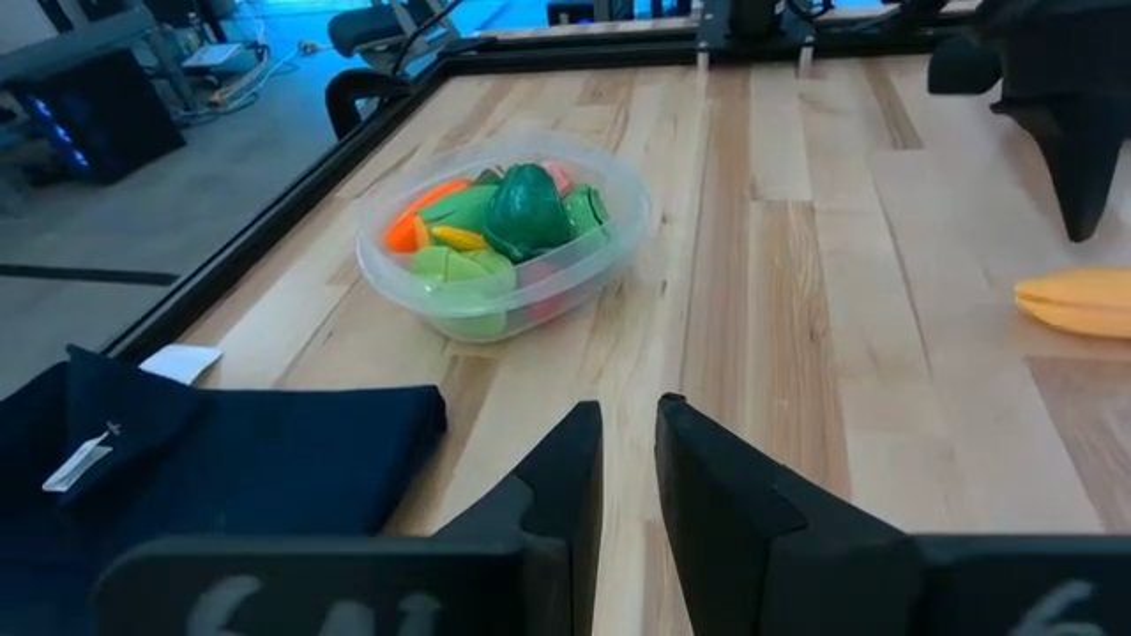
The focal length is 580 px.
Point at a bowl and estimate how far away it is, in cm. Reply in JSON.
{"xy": [481, 310], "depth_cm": 29.9}
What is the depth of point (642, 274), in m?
0.367
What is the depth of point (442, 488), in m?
0.264
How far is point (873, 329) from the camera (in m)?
0.306
